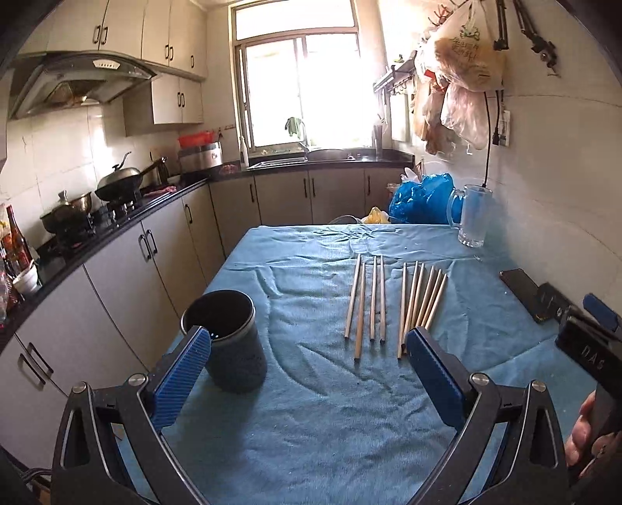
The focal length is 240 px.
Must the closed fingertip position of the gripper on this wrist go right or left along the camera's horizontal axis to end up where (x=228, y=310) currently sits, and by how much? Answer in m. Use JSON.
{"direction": "left", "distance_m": 0.094}

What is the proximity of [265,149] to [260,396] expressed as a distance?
84.25 inches

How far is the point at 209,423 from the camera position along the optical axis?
20.5cm

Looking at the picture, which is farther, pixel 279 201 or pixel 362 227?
pixel 279 201

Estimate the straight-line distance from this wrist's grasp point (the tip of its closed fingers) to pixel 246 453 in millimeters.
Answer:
180

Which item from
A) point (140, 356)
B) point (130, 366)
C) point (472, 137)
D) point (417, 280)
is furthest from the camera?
point (140, 356)

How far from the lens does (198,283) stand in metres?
1.44

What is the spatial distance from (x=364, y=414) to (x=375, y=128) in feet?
6.58

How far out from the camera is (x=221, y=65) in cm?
151.3

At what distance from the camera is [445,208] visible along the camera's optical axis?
747 millimetres

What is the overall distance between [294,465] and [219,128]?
2317 millimetres

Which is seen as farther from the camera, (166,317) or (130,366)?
(166,317)

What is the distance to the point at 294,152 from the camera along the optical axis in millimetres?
1923

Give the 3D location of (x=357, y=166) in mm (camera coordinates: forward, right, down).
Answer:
(1444, 309, -610)

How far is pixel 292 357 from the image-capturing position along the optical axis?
295 millimetres

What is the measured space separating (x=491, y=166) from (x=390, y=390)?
0.80 m

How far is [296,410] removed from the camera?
0.23 m

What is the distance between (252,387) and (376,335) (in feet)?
0.60

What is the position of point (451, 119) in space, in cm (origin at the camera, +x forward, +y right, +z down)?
(61.3, 49.2, -49.0)

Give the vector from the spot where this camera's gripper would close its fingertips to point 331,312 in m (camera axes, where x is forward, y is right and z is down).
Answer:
(0.238, 0.036, 0.047)

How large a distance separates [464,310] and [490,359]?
107 millimetres

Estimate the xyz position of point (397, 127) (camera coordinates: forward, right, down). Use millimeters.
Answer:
(1491, 658, -989)

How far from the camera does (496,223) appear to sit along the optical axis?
24.72 inches

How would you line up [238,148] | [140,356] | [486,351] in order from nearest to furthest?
[486,351], [140,356], [238,148]

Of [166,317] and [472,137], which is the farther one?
[166,317]

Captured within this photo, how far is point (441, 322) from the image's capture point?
0.32 meters

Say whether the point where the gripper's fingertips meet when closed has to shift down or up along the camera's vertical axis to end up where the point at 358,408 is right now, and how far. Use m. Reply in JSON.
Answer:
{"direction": "down", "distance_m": 0.129}
